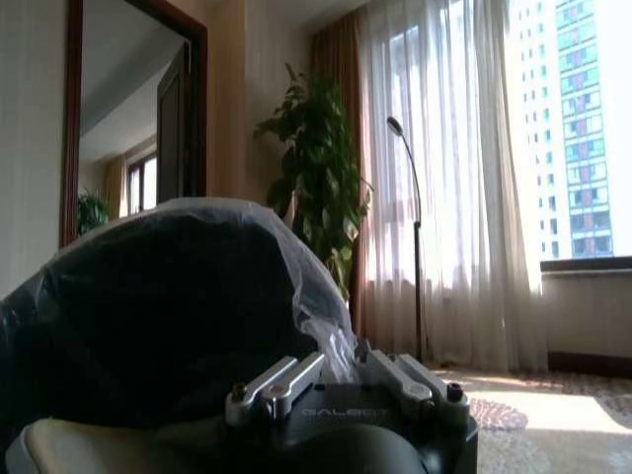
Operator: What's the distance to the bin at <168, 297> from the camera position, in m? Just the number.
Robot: 0.21
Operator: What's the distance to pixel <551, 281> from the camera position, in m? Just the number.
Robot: 2.07
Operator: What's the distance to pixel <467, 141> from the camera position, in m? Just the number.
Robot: 2.36
